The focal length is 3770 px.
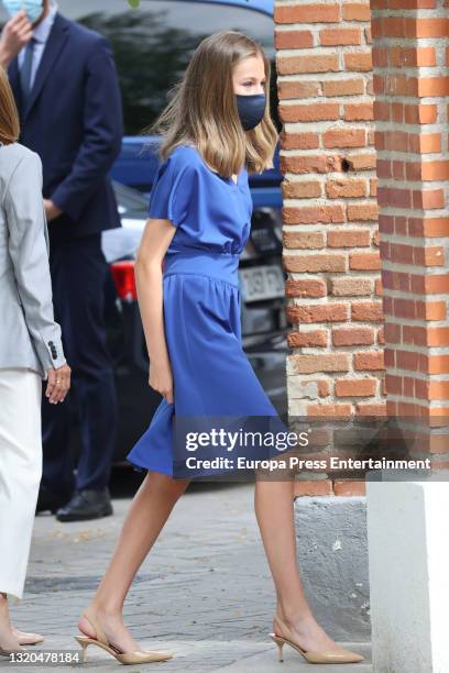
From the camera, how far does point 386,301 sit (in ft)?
35.4

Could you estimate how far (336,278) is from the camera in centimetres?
1167

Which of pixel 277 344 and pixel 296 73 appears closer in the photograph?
pixel 296 73

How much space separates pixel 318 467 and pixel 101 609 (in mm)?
891

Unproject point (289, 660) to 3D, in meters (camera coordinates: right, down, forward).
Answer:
(0.20, 0.97, 11.27)

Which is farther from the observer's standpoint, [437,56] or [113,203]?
[113,203]

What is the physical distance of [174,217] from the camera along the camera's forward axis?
35.9 ft

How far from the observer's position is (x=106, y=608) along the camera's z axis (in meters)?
11.3

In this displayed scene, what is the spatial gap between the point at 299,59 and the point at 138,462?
139cm

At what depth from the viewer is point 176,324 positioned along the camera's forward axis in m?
11.0

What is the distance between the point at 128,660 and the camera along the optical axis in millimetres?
11234

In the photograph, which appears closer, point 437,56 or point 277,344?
point 437,56

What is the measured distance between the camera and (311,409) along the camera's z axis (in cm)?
1170

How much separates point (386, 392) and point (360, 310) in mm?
609

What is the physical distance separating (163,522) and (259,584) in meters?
2.40

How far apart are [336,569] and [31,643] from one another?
3.35ft

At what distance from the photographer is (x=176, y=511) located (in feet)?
56.5

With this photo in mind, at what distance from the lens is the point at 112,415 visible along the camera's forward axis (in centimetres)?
1705

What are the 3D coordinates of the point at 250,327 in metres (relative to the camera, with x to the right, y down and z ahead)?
(0.12, -0.04, 17.84)

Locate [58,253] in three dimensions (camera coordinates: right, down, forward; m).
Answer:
(-0.74, -0.37, 16.80)

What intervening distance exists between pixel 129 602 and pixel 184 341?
260 centimetres
